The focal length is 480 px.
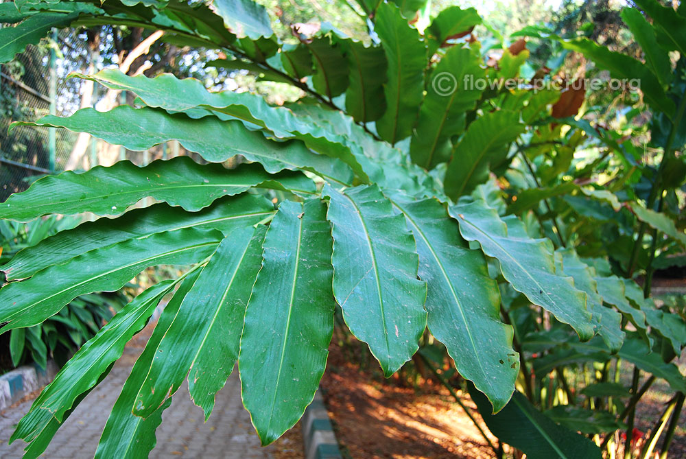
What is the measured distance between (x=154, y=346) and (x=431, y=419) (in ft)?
11.6

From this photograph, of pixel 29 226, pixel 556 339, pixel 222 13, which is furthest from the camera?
pixel 29 226

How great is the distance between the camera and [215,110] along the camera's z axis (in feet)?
3.73

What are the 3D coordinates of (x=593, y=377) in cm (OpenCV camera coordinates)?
(235, 139, 449)

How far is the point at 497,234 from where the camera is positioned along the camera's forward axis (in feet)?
3.75

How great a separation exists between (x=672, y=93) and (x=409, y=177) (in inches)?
52.8

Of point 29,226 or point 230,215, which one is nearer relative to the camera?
point 230,215

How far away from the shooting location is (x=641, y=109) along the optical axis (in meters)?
3.42

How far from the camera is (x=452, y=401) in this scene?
4348 millimetres

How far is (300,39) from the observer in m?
1.81

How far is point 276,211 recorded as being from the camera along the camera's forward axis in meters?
1.06

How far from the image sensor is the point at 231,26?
1611 millimetres

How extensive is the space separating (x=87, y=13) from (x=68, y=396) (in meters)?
1.25

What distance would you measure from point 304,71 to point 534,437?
1.63 meters

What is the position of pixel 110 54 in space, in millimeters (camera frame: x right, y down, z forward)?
(-3740, -2809, 7676)

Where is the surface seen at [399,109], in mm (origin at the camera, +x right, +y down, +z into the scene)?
(236, -502, 1997)

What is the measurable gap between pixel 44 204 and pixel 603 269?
6.94 feet

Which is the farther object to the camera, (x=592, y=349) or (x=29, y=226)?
(x=29, y=226)

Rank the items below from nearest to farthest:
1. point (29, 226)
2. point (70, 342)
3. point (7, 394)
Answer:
point (7, 394) → point (70, 342) → point (29, 226)

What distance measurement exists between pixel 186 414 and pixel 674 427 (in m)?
3.07

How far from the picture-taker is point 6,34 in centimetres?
134

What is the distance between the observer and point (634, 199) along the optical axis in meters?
2.28

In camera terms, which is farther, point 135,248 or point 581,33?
point 581,33
